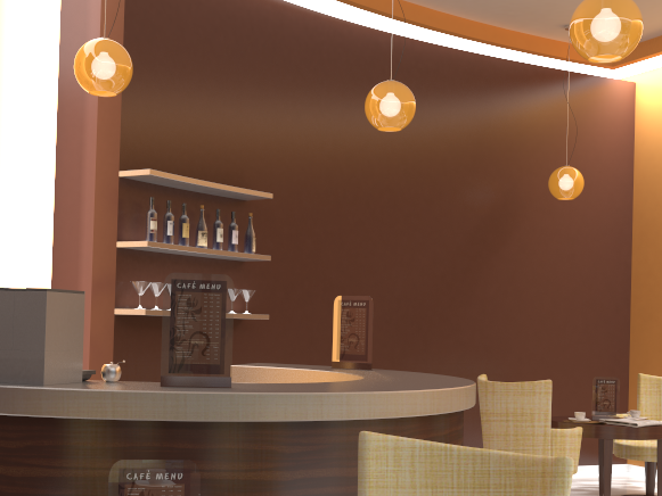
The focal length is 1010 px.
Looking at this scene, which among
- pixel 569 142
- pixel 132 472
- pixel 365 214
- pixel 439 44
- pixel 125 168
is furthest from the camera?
pixel 569 142

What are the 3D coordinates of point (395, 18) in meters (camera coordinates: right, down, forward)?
(0.52, -1.86, 8.35)

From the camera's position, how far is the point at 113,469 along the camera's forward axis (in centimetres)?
226

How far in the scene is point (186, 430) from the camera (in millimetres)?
3410

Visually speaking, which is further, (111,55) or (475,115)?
(475,115)

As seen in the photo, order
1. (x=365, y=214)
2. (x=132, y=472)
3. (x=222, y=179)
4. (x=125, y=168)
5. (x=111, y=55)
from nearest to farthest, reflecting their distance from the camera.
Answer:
(x=132, y=472) → (x=111, y=55) → (x=125, y=168) → (x=222, y=179) → (x=365, y=214)

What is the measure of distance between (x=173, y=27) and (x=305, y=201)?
174 centimetres

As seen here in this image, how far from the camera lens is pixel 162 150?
670 centimetres

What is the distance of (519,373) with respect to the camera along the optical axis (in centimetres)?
919

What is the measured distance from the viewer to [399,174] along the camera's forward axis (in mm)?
8545

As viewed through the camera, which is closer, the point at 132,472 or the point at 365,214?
the point at 132,472

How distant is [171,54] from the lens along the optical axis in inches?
268

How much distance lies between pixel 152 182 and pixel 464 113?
3.45 meters

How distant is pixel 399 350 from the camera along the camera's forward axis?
8.46 m

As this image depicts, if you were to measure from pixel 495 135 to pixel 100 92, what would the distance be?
471 cm

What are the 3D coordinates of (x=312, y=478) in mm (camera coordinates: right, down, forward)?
(-65, 824, 3568)

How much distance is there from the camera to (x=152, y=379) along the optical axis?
6.56 m

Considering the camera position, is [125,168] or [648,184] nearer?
[125,168]

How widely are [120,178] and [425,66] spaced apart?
3.41 metres

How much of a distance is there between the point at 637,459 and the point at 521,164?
112 inches

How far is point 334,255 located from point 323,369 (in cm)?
256

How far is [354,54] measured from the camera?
8.28 m

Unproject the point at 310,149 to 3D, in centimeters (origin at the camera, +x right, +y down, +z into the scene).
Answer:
(-16, -76, 791)
